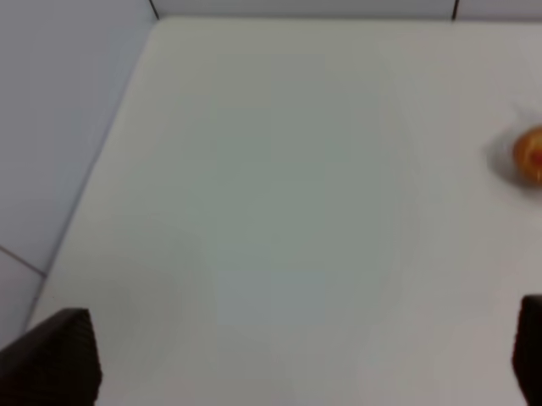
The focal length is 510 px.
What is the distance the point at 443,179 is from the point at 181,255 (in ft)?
0.865

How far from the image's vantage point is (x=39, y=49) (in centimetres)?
48.0

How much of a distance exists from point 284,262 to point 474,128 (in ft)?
0.801

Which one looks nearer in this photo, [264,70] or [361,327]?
[361,327]

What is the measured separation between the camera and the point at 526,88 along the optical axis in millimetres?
555

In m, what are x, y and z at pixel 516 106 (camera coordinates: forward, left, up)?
(0.544, -0.257, 0.097)

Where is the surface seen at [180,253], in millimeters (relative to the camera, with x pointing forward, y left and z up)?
(491, 85, -51)

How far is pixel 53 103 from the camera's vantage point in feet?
1.654

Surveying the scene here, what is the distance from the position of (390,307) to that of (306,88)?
0.892ft

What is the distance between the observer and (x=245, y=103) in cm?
58.7

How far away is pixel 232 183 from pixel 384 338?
213 millimetres

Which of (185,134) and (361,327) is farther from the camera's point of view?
(185,134)

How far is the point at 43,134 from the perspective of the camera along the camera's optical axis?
49.3 centimetres

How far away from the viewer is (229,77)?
24.07 inches

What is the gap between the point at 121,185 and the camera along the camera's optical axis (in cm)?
54.2

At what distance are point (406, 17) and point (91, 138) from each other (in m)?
0.396

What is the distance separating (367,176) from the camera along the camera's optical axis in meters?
0.516

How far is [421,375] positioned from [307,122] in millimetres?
282

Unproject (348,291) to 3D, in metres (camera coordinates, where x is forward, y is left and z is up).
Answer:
(0.453, -0.069, -0.080)

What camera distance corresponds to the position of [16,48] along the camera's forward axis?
45.4 cm
